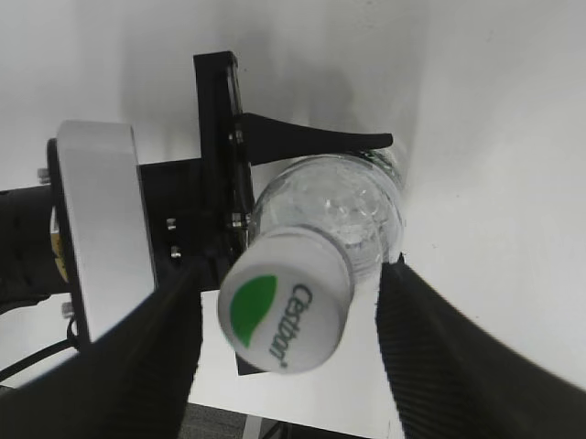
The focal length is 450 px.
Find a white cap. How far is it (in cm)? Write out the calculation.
Pixel: (286, 294)
Edge pixels: (265, 370), (304, 227)
Span in the image = √((304 - 265)² + (370 - 227)²) = 148 px
Real span ≈ 3.7 cm
Distance from the camera = focal length · real span / span in the image = 450 · 3.7 / 148 = 11.2 cm
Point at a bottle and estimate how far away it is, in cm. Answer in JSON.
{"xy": [334, 219], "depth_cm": 15.9}
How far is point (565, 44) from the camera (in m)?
0.227
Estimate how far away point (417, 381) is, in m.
0.091
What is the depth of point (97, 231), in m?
0.138
